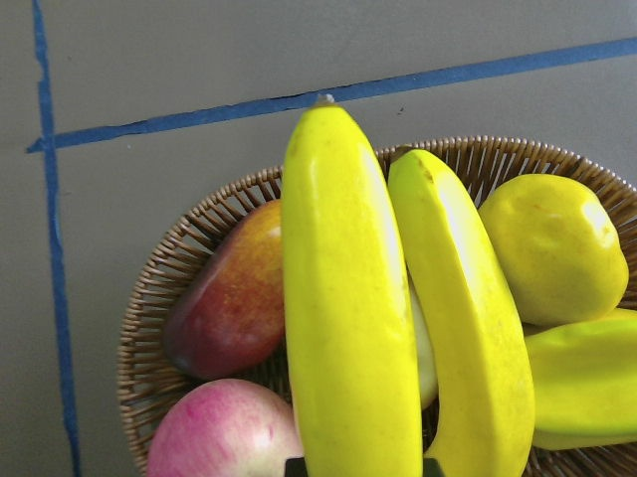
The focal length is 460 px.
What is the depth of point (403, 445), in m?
0.118
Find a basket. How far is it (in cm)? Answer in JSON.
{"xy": [151, 385], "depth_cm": 27.1}
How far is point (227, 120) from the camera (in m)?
0.308
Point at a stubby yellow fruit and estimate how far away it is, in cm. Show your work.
Location: (551, 231)
Opposite edges: (529, 174), (586, 320)
Span in pixels = √((586 − 529)² + (320 − 174)²) = 157 px
Real span ≈ 7.3 cm
Distance = focal length × real span ÷ span in pixels = 460 × 7.3 ÷ 157 = 21.4 cm
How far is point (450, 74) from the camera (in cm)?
29.1
